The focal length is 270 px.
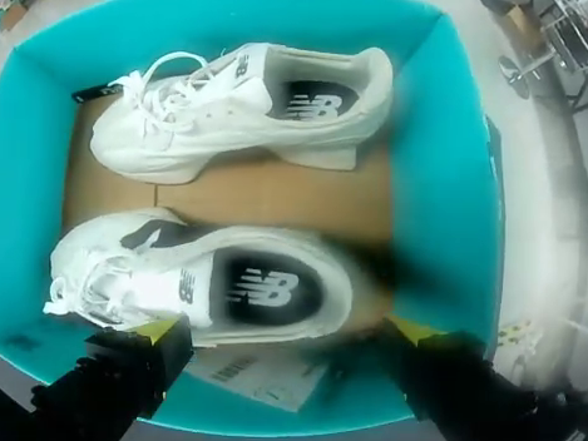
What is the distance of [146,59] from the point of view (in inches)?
7.81

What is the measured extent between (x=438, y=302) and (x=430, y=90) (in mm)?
173

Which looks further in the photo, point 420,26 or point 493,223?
point 420,26

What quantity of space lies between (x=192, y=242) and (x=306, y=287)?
9.8cm

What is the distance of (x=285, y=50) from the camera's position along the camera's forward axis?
177mm

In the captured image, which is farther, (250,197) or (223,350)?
(250,197)

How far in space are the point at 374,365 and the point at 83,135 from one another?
0.399 m

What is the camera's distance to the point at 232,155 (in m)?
0.262

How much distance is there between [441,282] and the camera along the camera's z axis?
18.1 centimetres

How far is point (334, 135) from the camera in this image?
0.644ft

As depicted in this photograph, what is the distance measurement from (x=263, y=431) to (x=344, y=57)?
0.260 m

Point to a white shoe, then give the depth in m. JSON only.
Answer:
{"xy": [211, 283], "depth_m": 0.165}

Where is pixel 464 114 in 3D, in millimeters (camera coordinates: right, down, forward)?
(118, -74, 145)

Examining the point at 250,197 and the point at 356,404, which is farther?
the point at 250,197

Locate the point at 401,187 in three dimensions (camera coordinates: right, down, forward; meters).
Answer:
(0.108, -0.033, 0.249)

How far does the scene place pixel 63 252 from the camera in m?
0.177

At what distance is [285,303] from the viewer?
8.17 inches

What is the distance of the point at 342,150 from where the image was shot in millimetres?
237
